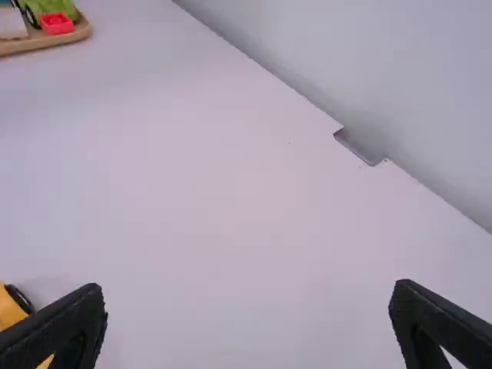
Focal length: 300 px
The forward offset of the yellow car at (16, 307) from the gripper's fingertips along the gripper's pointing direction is 6.6 cm.
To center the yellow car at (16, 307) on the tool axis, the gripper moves 14.7 cm left and 7.8 cm down.
